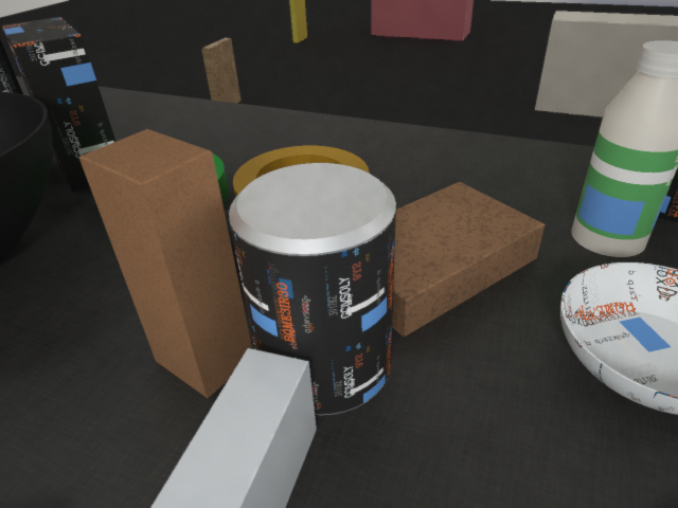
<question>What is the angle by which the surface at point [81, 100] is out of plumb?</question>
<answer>0°.</answer>
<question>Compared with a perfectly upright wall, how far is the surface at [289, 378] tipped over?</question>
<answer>90°.</answer>
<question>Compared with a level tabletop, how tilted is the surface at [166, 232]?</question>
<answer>90°.</answer>
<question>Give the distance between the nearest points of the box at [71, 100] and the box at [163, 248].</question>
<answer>24 centimetres.</answer>
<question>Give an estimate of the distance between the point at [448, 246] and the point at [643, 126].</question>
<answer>14 centimetres.</answer>
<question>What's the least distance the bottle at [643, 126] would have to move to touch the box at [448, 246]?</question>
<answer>4 centimetres.</answer>
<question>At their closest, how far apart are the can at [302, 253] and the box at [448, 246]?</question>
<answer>1 centimetre.</answer>
